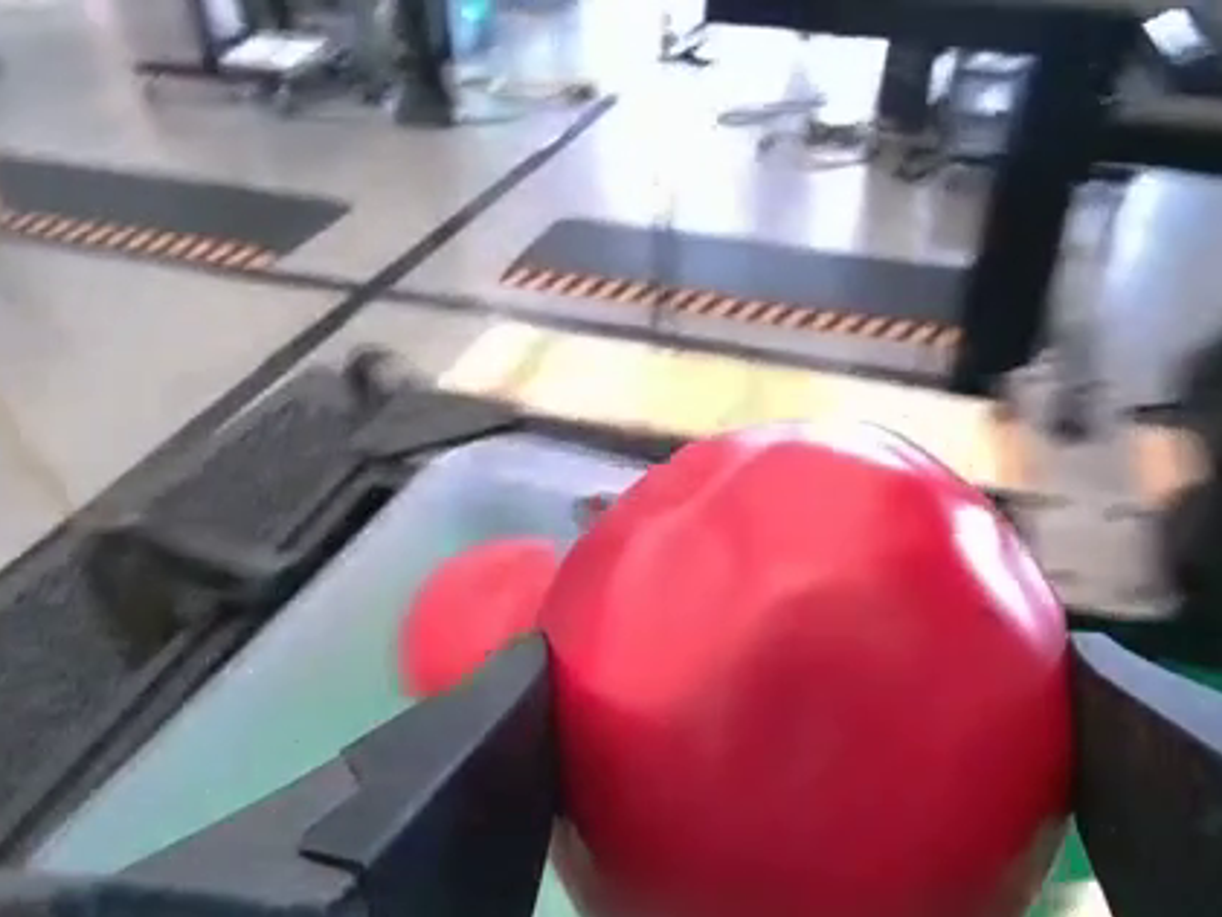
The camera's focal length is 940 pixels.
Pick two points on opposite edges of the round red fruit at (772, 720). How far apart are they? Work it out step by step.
Actual size ≈ 5.1 cm
Endpoints: (558, 731), (1065, 706)
Size in pixels = √((1065 − 558)² + (731 − 706)²) = 508 px
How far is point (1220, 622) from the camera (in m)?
0.355
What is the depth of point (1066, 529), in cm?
39.8
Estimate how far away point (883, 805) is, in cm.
8.4
